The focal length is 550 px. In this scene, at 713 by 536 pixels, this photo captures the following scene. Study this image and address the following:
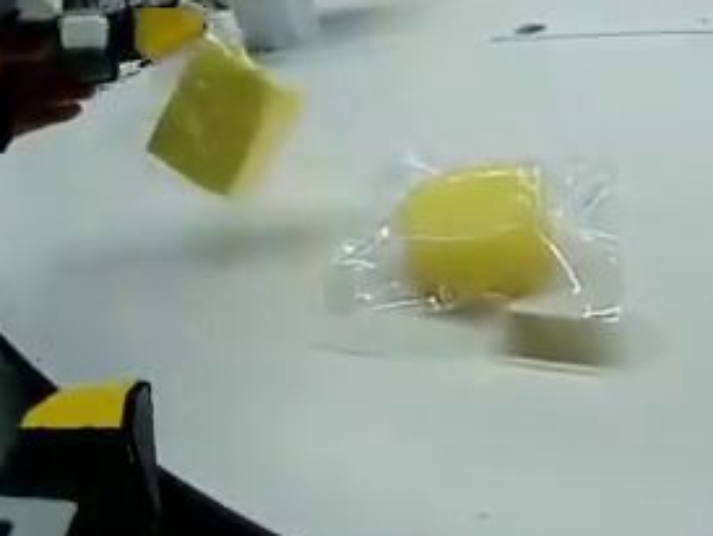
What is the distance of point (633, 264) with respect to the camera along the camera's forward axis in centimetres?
24.8

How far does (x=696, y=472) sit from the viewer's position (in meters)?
0.158

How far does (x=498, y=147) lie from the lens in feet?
1.252

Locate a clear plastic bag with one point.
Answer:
[480, 235]

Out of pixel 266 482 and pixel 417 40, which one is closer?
pixel 266 482

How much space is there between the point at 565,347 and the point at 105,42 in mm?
316

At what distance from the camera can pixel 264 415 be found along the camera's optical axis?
0.250 meters

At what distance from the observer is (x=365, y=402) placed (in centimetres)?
23.9

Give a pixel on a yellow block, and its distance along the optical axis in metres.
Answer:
[225, 118], 0.332 metres

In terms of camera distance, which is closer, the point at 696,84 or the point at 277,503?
the point at 277,503

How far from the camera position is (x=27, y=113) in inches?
13.03

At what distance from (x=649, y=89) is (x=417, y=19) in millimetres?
476

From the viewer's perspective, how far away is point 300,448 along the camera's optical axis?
229mm

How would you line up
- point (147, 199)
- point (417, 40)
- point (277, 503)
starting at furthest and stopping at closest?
point (417, 40) → point (147, 199) → point (277, 503)

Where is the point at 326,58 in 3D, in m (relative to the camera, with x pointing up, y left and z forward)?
(0.281, 0.047, 0.707)

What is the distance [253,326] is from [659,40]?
0.476m

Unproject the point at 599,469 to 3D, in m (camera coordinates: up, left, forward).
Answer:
(-0.078, -0.082, 0.176)

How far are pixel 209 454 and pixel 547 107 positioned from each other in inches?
13.97

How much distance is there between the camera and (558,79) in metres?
0.448
